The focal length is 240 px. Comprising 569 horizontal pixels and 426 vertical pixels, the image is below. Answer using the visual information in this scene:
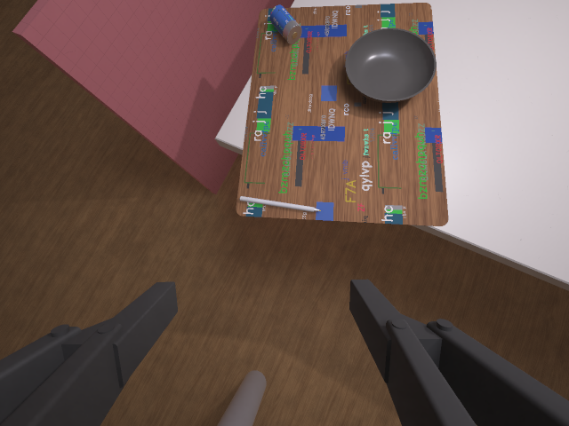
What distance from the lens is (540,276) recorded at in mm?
349

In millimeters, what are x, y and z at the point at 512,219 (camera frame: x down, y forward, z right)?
(10, 354, 334)

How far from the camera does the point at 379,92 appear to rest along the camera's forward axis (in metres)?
0.416

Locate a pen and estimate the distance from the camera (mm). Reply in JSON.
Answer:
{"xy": [278, 204], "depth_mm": 383}

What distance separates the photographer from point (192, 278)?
3.463 feet

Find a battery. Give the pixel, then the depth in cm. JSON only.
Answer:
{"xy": [285, 24], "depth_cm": 43.4}

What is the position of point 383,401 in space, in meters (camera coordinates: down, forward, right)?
(0.696, 0.889, 0.365)

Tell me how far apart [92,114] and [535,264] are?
5.901 ft

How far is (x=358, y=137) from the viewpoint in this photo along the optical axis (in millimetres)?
405

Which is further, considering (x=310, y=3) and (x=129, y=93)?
(x=129, y=93)

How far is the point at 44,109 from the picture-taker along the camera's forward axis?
4.405ft

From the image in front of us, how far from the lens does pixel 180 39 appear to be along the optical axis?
2.015ft

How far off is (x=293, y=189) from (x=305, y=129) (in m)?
0.111

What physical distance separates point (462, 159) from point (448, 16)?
0.285m

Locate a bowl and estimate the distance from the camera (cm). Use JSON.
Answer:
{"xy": [390, 65], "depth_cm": 42.6}

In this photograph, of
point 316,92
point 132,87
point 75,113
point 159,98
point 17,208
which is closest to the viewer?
point 316,92

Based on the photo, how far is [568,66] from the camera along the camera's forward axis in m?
0.400

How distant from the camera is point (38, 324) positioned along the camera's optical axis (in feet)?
3.513

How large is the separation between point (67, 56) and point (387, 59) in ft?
1.841

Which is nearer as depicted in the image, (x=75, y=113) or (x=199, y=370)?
(x=199, y=370)
